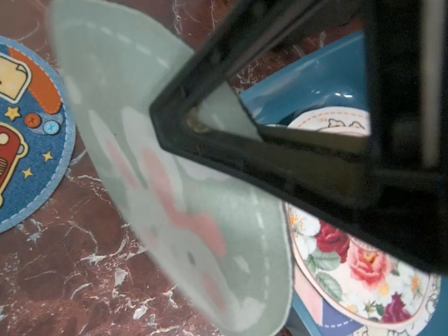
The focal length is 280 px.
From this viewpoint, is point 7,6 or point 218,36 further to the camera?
point 7,6

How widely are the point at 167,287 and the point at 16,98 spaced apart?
0.673 ft

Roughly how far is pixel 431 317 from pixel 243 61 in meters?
0.34

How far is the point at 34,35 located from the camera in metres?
0.26

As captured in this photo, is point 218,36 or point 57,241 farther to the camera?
point 57,241

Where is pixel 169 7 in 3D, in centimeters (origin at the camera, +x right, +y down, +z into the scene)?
(-6.3, -16.5, 32.6)

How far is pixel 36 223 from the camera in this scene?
0.20 metres

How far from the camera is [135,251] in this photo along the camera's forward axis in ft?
0.74

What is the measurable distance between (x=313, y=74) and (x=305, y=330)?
8.01 inches

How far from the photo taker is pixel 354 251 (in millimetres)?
267

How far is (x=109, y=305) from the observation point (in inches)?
8.06

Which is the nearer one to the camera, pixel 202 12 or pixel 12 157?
pixel 12 157

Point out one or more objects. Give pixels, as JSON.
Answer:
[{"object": "pale green coaster", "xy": [166, 192]}]

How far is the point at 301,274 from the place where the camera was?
244mm

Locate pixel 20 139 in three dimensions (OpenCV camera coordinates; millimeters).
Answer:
(-175, -24, 219)

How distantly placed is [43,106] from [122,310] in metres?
0.18

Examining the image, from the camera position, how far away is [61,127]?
0.23m

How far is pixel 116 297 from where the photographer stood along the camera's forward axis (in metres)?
0.21
